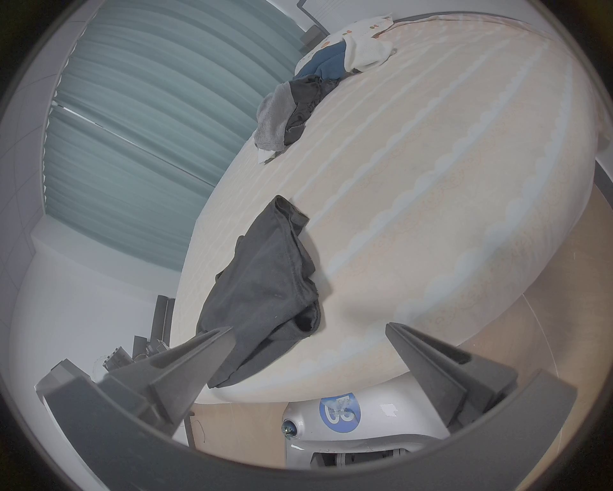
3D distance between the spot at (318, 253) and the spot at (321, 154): 18.4 cm
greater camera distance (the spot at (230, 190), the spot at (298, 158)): the spot at (230, 190)
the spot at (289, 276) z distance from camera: 17.3 cm
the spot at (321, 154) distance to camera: 26.7 cm
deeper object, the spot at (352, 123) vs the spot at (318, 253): the spot at (352, 123)
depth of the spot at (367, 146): 19.7 cm
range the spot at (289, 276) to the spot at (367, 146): 19.5 cm
